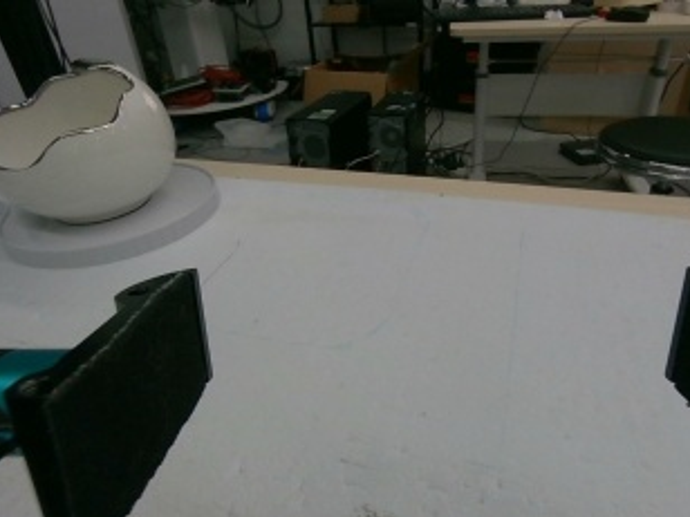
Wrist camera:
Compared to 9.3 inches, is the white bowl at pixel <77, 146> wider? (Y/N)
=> N
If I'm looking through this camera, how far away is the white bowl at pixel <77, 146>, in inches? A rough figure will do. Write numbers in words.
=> thirteen inches
